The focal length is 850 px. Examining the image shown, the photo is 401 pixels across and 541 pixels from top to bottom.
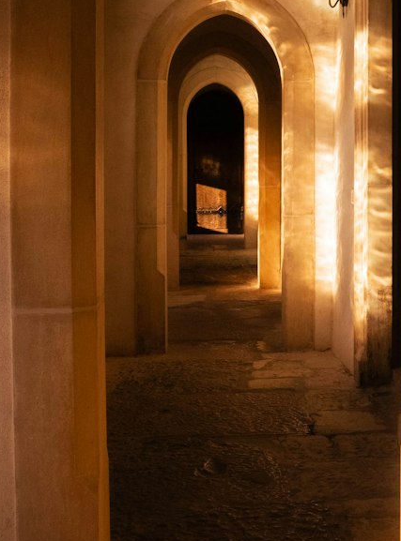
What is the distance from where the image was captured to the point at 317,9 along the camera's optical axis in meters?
6.52

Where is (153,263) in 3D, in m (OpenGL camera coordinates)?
(-0.36, 0.06, -6.72)

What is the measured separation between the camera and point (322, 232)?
6725 mm

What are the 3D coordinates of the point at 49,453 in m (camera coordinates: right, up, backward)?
(-0.39, -0.47, -2.32)

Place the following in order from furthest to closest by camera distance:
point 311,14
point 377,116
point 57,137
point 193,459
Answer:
point 311,14 > point 377,116 > point 193,459 > point 57,137

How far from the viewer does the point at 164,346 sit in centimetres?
687

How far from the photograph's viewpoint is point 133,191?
6643 mm

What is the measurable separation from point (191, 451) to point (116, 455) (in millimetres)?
382

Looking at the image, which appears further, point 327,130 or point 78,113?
point 327,130

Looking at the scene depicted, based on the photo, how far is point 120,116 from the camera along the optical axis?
6606 mm

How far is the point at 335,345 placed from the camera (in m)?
6.65

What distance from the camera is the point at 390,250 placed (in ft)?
17.6

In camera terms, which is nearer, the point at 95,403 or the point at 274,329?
the point at 95,403

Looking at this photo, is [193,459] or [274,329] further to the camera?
[274,329]

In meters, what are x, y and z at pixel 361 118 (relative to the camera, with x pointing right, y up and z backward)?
(1.06, 1.01, -5.48)

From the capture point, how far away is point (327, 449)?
14.8 ft

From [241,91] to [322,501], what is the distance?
494 inches

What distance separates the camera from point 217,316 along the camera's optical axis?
840cm

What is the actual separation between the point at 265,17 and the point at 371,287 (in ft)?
8.04

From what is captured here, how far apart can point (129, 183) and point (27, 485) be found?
4.47 meters

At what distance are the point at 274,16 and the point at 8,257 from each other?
15.7 ft

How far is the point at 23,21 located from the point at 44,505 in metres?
1.27

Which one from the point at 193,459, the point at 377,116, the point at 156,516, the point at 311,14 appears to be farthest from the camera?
the point at 311,14
